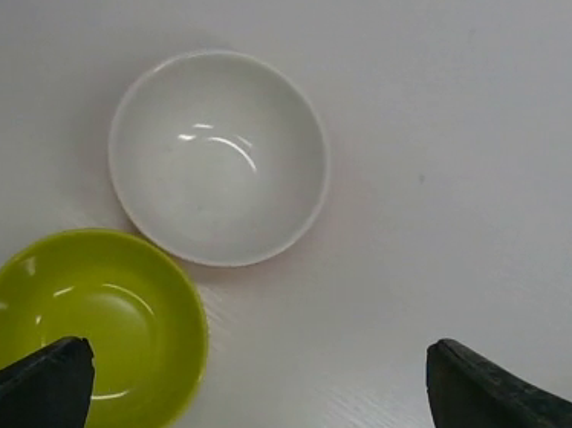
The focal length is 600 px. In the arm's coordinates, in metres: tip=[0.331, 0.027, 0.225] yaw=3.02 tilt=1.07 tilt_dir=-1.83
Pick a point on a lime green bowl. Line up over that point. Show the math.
Lime green bowl: at (139, 347)
Spot straight below the gripper: (201, 370)
Gap right in the image ~ -0.031 m
Gap up in the image ~ 0.013 m
Image right, in the arm's axes = (cos(yaw), sin(yaw)) = (cos(3.02), sin(3.02)) = (-0.993, 0.121)
Image up, in the arm's axes = (-sin(yaw), cos(yaw)) = (-0.121, -0.993)
Move = gap right * image right + gap up * image up = -0.031 * (-0.993, 0.121) + 0.013 * (-0.121, -0.993) = (0.029, -0.017) m
Target = tip + move = (0.331, 0.027) + (0.029, -0.017) = (0.360, 0.010) m
Distance to move = sqrt(0.029**2 + (-0.017)**2) = 0.034 m
Already lined up (within 0.02 m)? 0.034 >= 0.02, so no
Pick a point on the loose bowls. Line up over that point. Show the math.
Loose bowls: at (219, 159)
Spot straight below the gripper: (201, 370)
Gap right in the image ~ 0.014 m
Gap up in the image ~ 0.129 m
Image right, in the arm's axes = (cos(yaw), sin(yaw)) = (cos(3.02), sin(3.02)) = (-0.993, 0.121)
Image up, in the arm's axes = (-sin(yaw), cos(yaw)) = (-0.121, -0.993)
Move = gap right * image right + gap up * image up = 0.014 * (-0.993, 0.121) + 0.129 * (-0.121, -0.993) = (-0.030, -0.126) m
Target = tip + move = (0.331, 0.027) + (-0.030, -0.126) = (0.301, -0.099) m
Distance to move = sqrt((-0.030)**2 + (-0.126)**2) = 0.130 m
Already lined up (within 0.02 m)? 0.130 >= 0.02, so no
